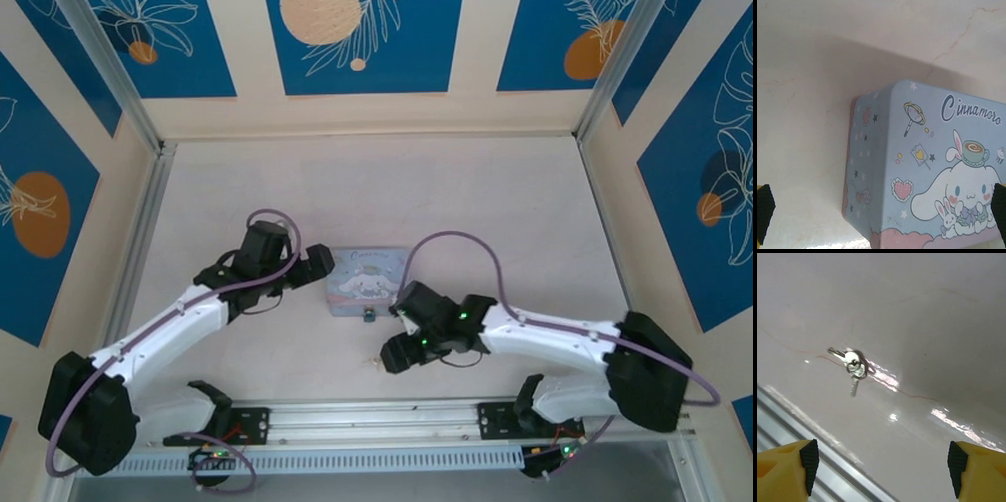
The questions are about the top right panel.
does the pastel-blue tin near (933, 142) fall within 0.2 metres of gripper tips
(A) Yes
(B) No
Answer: (A)
